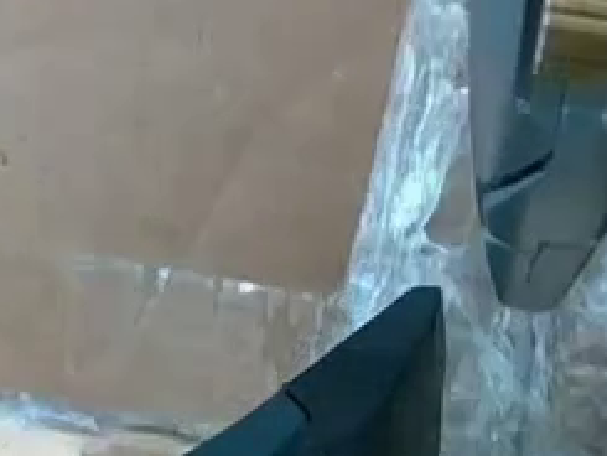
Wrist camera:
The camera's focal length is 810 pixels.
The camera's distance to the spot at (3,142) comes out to 6.0in.
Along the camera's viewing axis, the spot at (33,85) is 6.0in out.
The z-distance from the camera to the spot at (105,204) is 5.7in.
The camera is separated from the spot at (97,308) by 5.6in.
